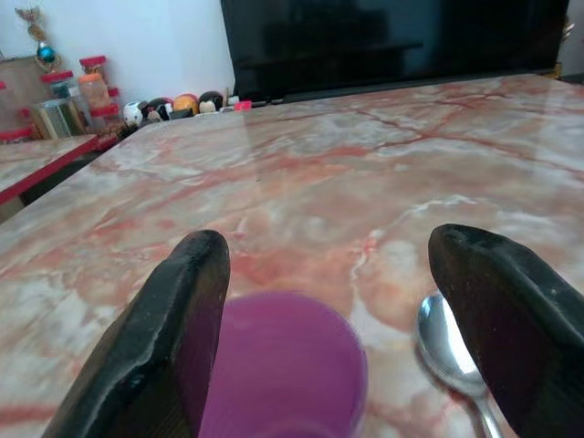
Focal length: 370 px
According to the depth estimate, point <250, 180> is 45.2 centimetres from the camera.
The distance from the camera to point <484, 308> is 7.7 centimetres.
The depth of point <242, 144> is 59.2 centimetres.
